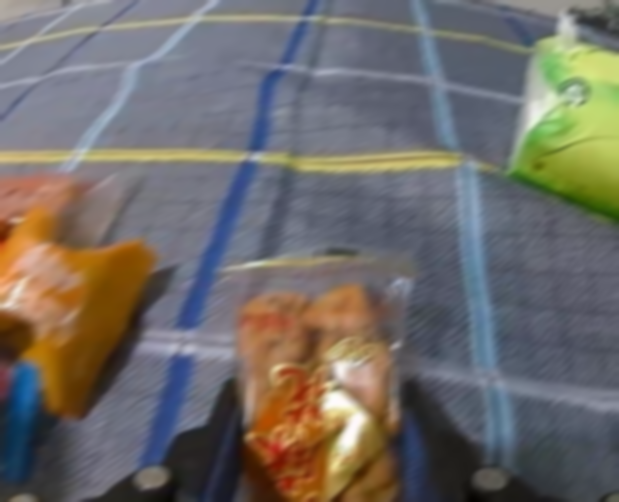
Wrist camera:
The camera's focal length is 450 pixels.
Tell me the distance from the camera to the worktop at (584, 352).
approx. 0.143 metres
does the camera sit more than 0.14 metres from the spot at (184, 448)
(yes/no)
no
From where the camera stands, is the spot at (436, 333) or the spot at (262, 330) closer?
the spot at (262, 330)
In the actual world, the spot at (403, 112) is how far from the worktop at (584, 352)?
approx. 0.167 metres
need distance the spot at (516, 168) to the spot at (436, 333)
approx. 0.107 metres
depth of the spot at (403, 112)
approx. 0.251 metres
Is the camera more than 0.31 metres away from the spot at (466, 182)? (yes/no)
no
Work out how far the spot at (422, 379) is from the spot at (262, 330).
approx. 0.058 metres
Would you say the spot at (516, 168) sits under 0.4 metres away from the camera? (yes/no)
yes
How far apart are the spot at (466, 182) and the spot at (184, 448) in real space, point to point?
approx. 0.160 metres
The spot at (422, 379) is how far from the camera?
approx. 0.138 metres
